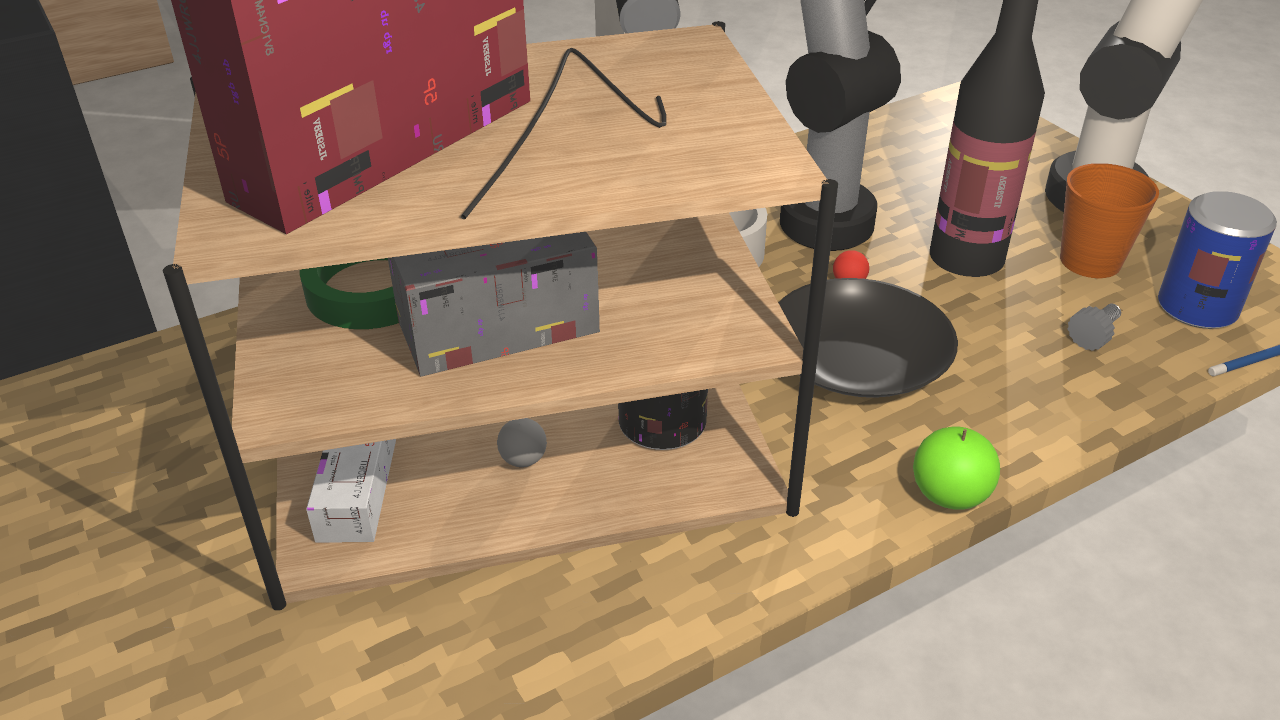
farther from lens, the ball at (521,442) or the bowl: bowl
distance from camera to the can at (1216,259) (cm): 105
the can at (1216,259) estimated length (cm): 13
